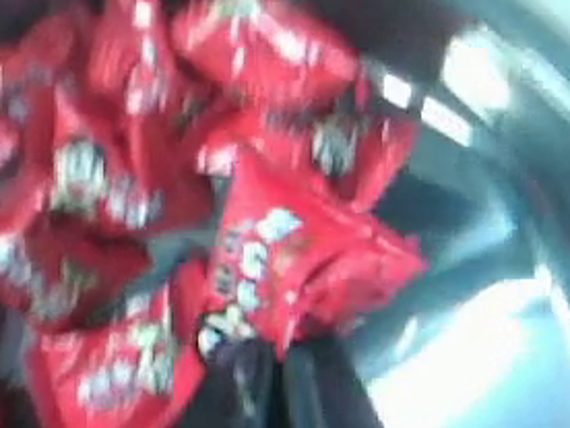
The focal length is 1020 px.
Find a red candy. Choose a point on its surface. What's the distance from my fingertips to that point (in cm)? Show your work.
Where the fingertips would meet: pixel (281, 408), depth ≈ 12.0 cm
Red candy: pixel (255, 40), depth ≈ 19.4 cm
Forward = object depth - fingertip depth = 19.4 - 12.0 = 7.4 cm
Right of the fingertips ≈ -0.5 cm
Down from the fingertips ≈ -5.0 cm
Straight-line distance = √(forward² + right² + down²) = √(7.4² + (-0.5)² + (-5.0)²) = 8.9 cm
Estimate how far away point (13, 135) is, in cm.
20.2
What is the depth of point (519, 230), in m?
0.217
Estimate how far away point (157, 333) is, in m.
0.212
